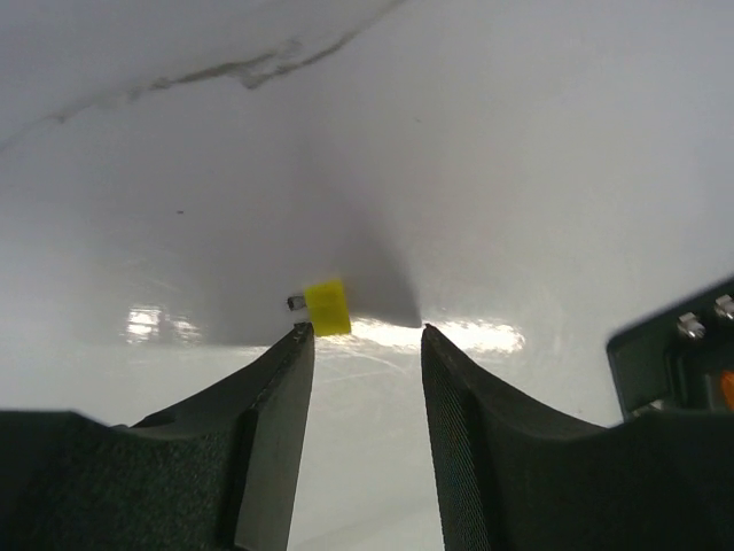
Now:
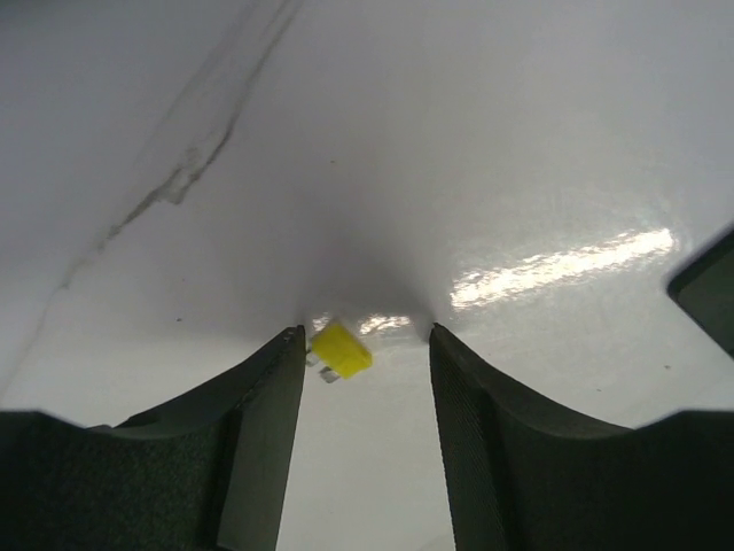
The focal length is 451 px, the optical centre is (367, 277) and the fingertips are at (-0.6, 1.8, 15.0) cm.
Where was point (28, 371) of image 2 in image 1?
out of view
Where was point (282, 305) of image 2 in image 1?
[284, 257]
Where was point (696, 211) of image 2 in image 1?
[647, 286]
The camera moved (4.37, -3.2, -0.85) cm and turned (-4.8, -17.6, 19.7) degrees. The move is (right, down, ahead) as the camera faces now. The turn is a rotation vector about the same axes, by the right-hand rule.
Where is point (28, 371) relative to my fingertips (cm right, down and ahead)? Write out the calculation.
In image 1: out of view, so can't triangulate
Depth by eye ≈ 15.8 cm
Right of the camera ≈ -12.1 cm
Down from the camera ≈ 3.3 cm
Offset = (right, down, depth) − fingertips = (-12.1, 3.3, 15.8) − (-0.6, 1.8, 15.0) = (-11.5, 1.5, 0.8) cm
If I closed now, would that point be between the fingertips? no
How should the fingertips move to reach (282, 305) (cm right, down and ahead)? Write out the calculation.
In image 1: (284, 257)
Lens distortion: small
Corrected for the turn = (284, 257) rotated by (4.8, 17.6, -19.7) degrees = (413, 225)
Shift in x = 413 − 282 = 131 px
Pixels from centre = 413 − 367 = 46 px
Depth = (focal length × move right − pixels from centre × move ahead) / shift = (451 × 4.37 − 46 × (-0.85)) / 131 = (1970.87 − (-39.1)) / 131 = 2009.97 / 131 = 15.3 cm
Right of the camera = (x − centre x) × depth / focal length = (282 − 367) × 15.3 / 451 = -2.9 cm
Down from the camera = (y − centre y) × depth / focal length = (305 − 277) × 15.3 / 451 = 0.9 cm
Offset = (right, down, depth) − fingertips = (-2.9, 0.9, 15.3) − (-0.6, 1.8, 15.0) = (-2.3, -0.9, 0.3) cm
If I closed now, would that point be between the fingertips? maybe
